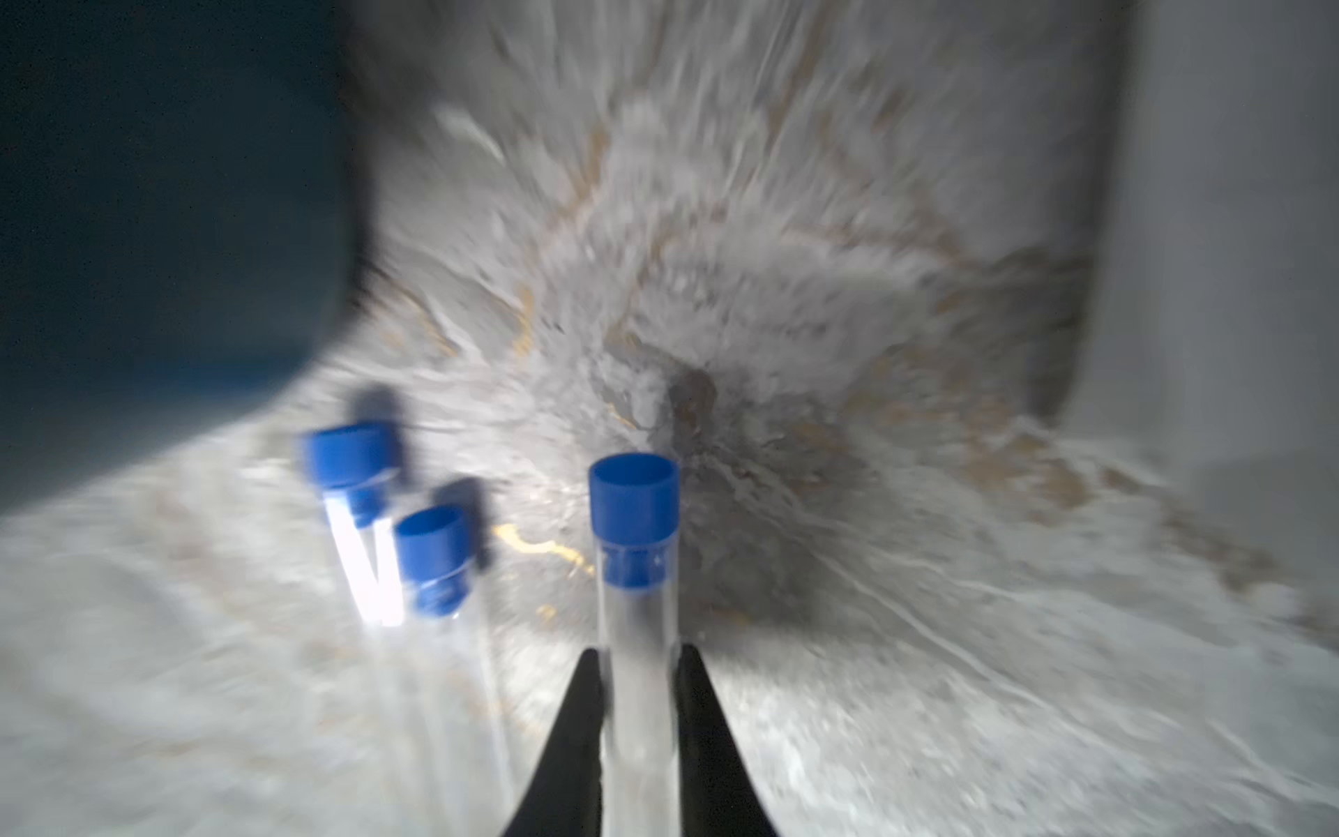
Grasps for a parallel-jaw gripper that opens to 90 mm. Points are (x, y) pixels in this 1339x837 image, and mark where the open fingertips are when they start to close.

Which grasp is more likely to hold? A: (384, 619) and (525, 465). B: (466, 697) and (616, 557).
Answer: A

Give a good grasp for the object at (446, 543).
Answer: [[393, 559], [515, 536]]

